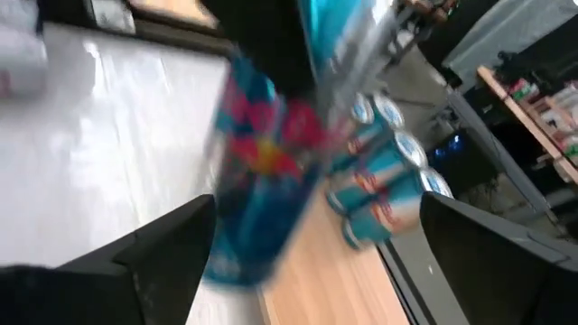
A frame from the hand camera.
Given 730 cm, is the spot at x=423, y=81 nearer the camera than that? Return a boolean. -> True
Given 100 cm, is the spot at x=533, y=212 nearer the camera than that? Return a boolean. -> False
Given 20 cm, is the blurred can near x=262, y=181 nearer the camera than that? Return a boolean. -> True
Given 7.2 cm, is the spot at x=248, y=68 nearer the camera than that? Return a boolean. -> False
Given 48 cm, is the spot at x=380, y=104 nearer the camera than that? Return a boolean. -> True
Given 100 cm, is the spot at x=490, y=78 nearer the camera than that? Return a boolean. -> False
